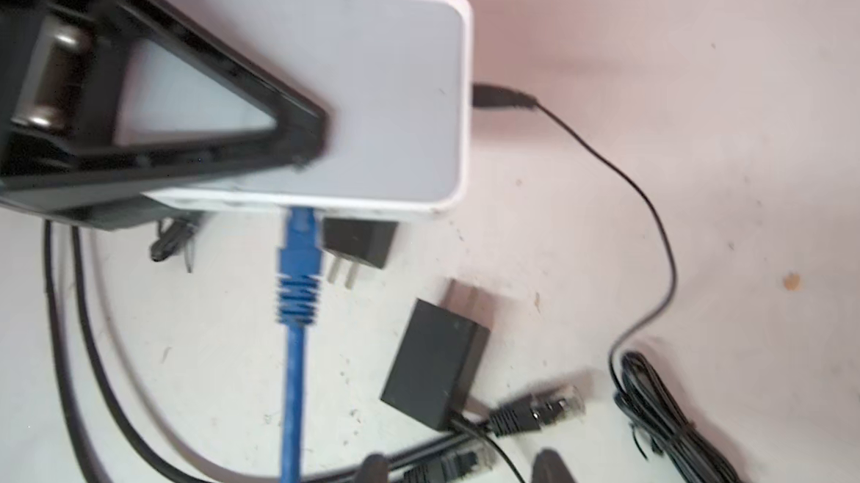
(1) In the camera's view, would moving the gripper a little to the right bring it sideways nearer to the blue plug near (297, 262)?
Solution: no
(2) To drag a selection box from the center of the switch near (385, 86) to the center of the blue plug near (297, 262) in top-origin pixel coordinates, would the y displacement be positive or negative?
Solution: positive
